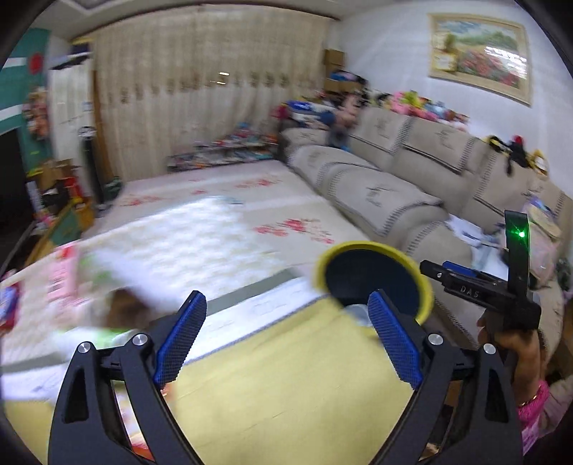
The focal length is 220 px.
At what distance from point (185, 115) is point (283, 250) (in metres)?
2.245

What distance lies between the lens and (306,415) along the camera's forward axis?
0.158 meters

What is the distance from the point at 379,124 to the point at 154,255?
81.04 inches

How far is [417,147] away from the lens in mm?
1375

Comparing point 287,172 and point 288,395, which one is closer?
point 288,395

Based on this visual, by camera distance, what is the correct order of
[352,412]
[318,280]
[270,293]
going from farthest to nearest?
[318,280] → [270,293] → [352,412]

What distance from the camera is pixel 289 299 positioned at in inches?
10.99

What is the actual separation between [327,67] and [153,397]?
3229 mm

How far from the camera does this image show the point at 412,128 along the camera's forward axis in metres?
1.418

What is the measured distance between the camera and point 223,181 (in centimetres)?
192.5

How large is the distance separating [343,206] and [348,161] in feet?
1.623

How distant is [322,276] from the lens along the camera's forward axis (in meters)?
0.377

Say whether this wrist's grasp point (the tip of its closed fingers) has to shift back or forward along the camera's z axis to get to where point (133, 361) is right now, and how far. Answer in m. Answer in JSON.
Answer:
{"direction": "back", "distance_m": 0.077}

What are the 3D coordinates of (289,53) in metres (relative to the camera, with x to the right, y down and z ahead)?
(0.067, -2.311, 2.081)

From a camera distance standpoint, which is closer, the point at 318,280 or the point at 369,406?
the point at 369,406

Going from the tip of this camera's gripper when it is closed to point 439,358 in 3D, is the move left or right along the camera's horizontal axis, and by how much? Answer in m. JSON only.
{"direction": "right", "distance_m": 0.054}

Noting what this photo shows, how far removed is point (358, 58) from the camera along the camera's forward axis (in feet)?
6.395

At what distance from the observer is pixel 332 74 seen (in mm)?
2110

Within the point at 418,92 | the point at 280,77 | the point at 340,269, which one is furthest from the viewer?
the point at 280,77

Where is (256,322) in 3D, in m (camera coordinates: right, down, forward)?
(-0.033, 0.104, 0.248)

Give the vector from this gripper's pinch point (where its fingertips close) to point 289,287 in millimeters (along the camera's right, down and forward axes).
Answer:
(7, 37, 166)

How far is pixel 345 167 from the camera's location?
151.7 centimetres

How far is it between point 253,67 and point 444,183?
2428 mm

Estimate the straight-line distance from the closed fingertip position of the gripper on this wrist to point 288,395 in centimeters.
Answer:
13.2

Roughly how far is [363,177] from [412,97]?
107.7 cm

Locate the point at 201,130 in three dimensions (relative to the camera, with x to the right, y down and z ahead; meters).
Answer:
(-1.037, -1.326, 2.408)

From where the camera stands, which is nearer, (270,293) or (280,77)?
(270,293)
